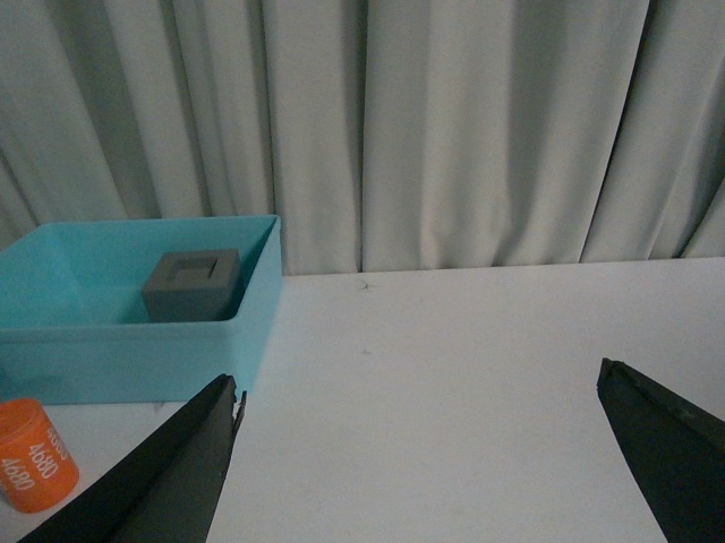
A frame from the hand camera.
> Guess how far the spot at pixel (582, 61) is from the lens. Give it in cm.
50.2 cm
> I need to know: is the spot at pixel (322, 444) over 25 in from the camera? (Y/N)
N
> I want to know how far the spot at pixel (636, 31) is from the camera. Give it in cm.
48.1 cm
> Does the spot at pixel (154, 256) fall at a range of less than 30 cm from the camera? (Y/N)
N
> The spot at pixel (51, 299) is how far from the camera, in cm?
59.1 cm
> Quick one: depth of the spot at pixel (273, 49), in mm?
483 mm
